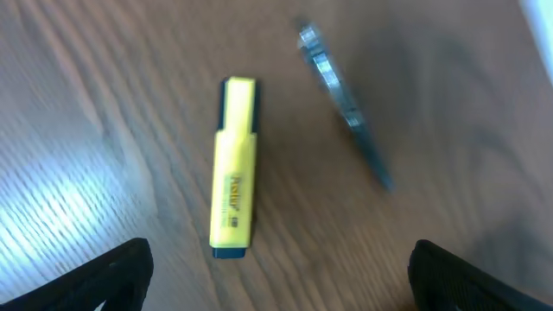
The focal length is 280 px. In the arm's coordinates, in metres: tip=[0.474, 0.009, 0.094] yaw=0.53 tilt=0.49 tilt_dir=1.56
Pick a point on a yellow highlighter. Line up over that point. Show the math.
Yellow highlighter: pixel (237, 129)
Spot straight below the gripper: (240, 201)
Error right in the image ≈ -0.003 m
Error up in the image ≈ 0.047 m
Image right, in the arm's axes = (cos(yaw), sin(yaw)) = (cos(0.53), sin(0.53)) = (0.863, 0.506)
Image up, in the arm's axes = (-sin(yaw), cos(yaw)) = (-0.506, 0.863)
Move = error right × image right + error up × image up = -0.003 × (0.863, 0.506) + 0.047 × (-0.506, 0.863) = (-0.026, 0.039) m
Target = tip + move = (0.474, 0.009) + (-0.026, 0.039) = (0.448, 0.048) m
Distance to move = √((-0.026)² + 0.039²) = 0.047 m
Lined up before the move (within 0.02 m)? 0.047 ≥ 0.02, so no
